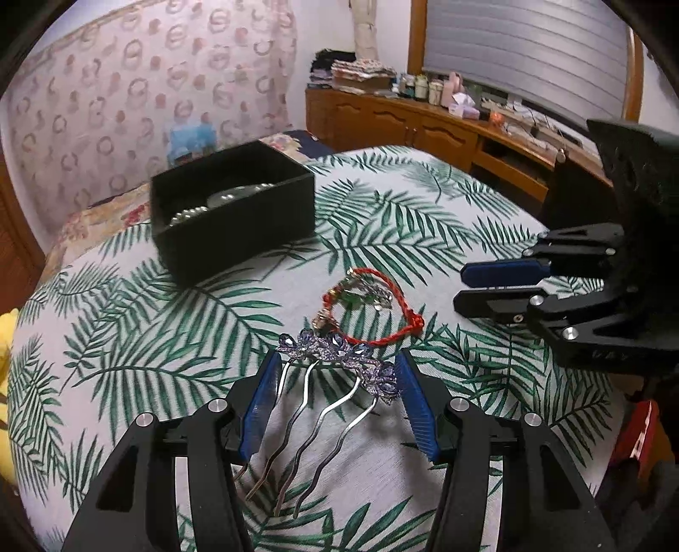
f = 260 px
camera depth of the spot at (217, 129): 1.53 m
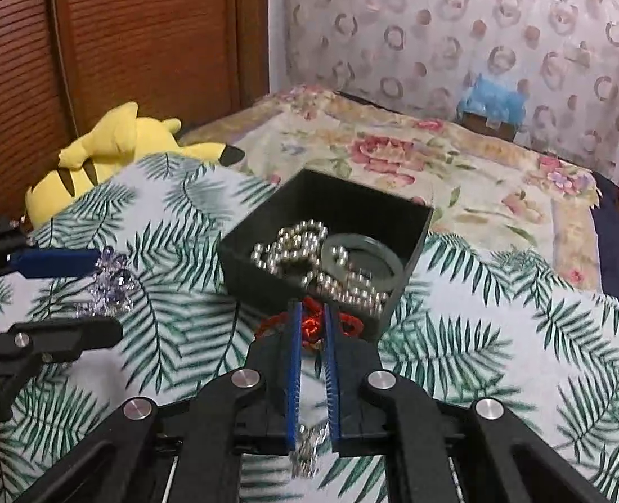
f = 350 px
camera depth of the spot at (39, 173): 0.58 m
